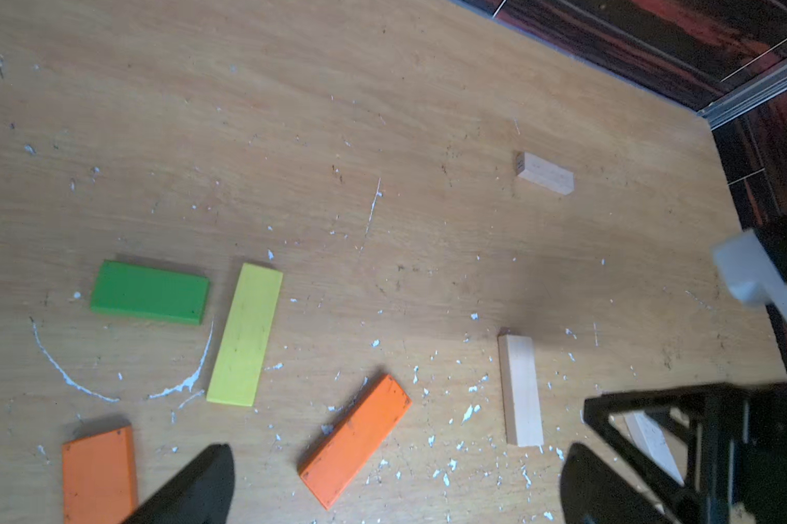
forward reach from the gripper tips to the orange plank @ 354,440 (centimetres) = 10.6
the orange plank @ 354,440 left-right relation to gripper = left
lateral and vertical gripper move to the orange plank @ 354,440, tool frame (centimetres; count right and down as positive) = (-2.4, 12.9)
